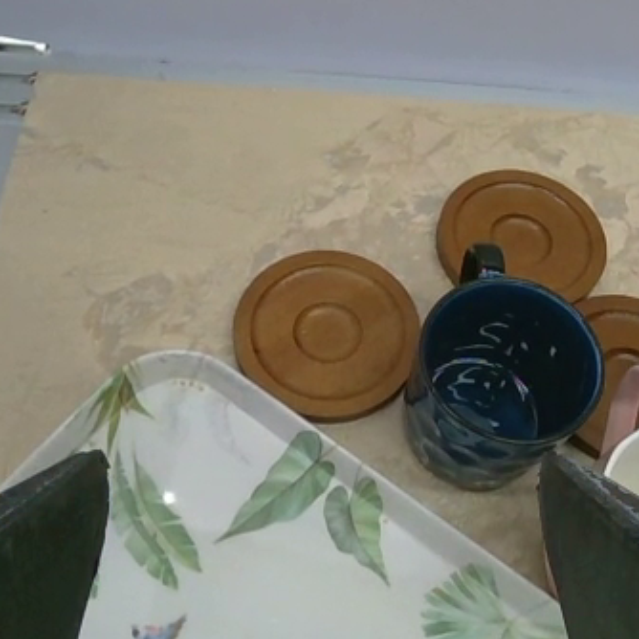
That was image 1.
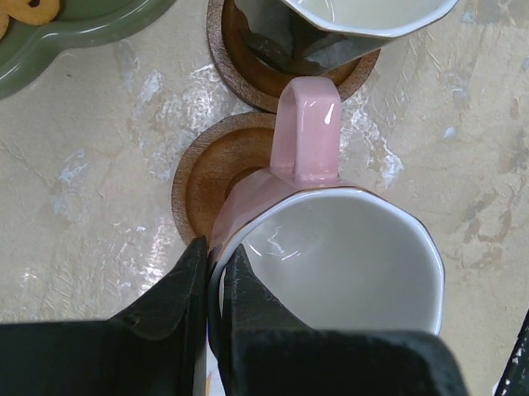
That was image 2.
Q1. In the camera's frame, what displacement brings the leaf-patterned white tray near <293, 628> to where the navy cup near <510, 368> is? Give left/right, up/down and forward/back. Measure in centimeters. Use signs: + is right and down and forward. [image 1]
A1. 11.4, -12.6, 4.6

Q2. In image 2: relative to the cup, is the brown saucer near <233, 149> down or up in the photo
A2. up

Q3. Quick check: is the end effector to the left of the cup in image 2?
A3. Yes.

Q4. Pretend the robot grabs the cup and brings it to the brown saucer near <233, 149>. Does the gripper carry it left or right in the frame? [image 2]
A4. left

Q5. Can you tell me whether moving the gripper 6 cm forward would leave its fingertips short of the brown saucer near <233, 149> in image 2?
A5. Yes.

